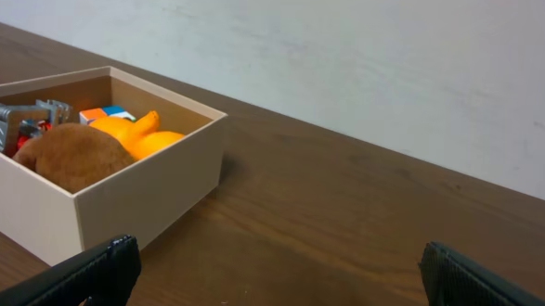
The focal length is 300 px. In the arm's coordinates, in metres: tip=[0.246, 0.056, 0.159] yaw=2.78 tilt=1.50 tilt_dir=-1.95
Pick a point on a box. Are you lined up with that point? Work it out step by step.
Box: at (150, 199)
Where the gripper would land, going straight down: below the image
Gap right in the image ≈ -0.098 m
Gap up in the image ≈ 0.146 m
Image right, in the arm's axes = (cos(yaw), sin(yaw)) = (cos(2.78), sin(2.78)) = (-0.935, 0.354)
Image up, in the arm's axes = (-sin(yaw), cos(yaw)) = (-0.354, -0.935)
Move = gap right * image right + gap up * image up = -0.098 * (-0.935, 0.354) + 0.146 * (-0.354, -0.935) = (0.040, -0.171) m
Goal = tip + move = (0.246, 0.056) + (0.040, -0.171) = (0.286, -0.115) m
Length of the move = sqrt(0.040^2 + (-0.171)^2) = 0.176 m
Lined up (within 0.02 m)? 0.176 >= 0.02, so no
